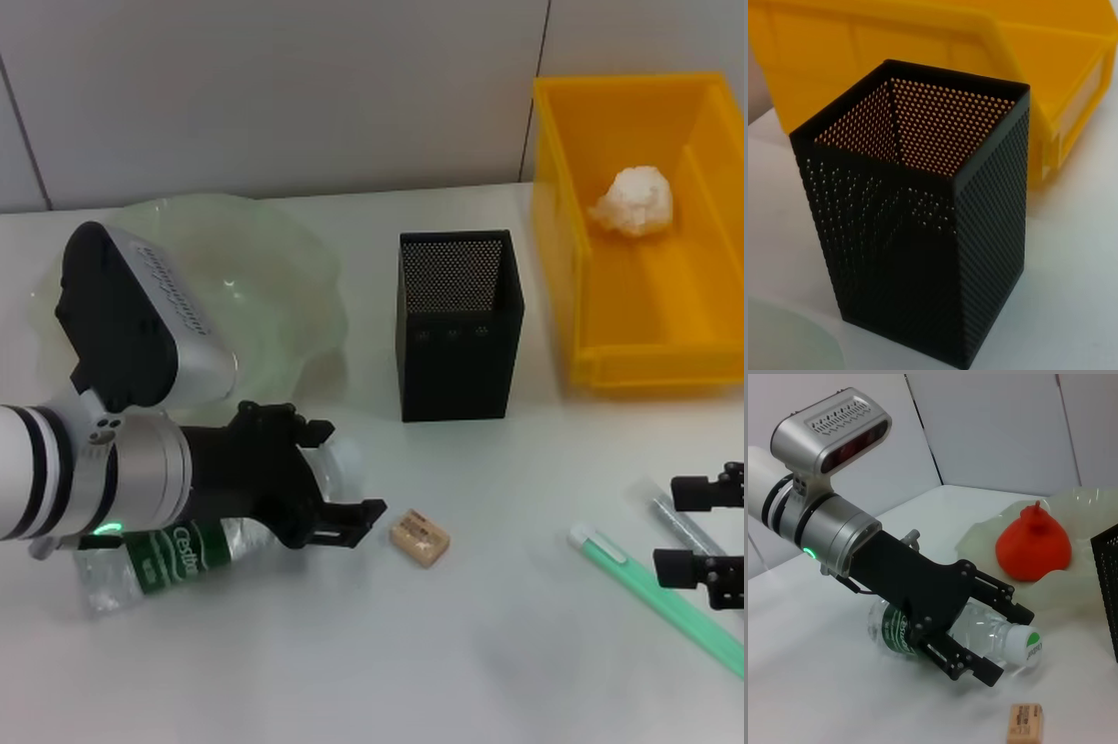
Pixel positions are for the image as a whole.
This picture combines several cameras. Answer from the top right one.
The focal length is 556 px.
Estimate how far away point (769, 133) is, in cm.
42.2
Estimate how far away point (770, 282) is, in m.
0.304
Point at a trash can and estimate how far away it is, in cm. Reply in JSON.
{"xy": [936, 32], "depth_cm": 28.5}
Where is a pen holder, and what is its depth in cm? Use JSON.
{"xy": [918, 233], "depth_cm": 20.8}
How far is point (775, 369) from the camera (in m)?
0.261
